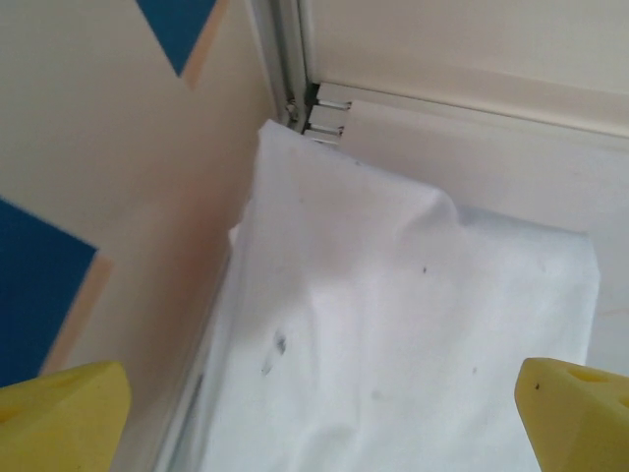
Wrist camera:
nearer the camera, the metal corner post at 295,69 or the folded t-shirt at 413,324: The folded t-shirt.
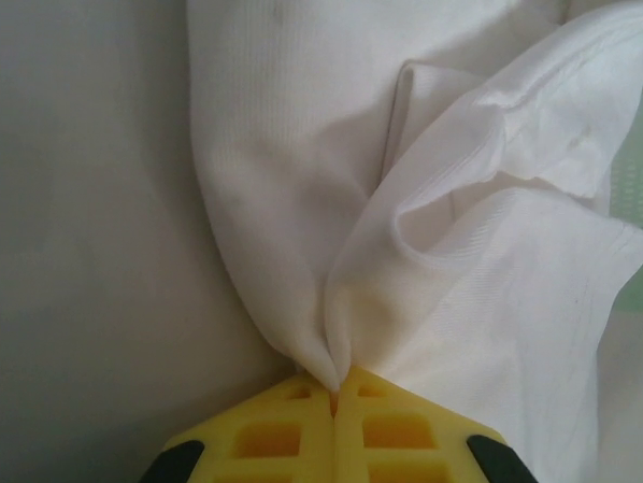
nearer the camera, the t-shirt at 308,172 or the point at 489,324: The t-shirt at 308,172.
